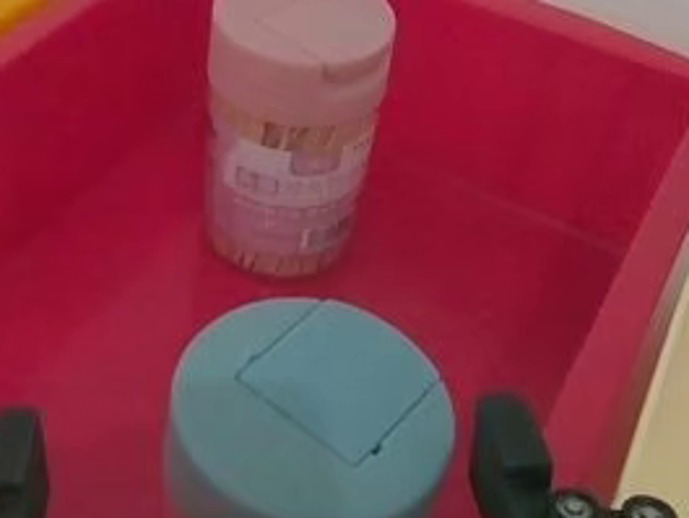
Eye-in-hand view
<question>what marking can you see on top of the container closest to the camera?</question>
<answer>there's a thin dark outline of a squarish flap on its lid.</answer>
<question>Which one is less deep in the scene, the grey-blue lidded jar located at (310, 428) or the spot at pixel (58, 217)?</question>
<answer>grey-blue lidded jar located at (310, 428)</answer>
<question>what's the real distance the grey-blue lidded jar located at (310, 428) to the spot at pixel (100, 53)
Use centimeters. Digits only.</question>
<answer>16.8</answer>
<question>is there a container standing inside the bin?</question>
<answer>yes, there is.</answer>
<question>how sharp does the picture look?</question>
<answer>it's a bit soft and blurry, so the small print is hard to read.</answer>
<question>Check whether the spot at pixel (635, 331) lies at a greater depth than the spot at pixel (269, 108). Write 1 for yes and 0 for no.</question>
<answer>0</answer>
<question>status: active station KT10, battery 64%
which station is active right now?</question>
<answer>the active station is KT10.</answer>
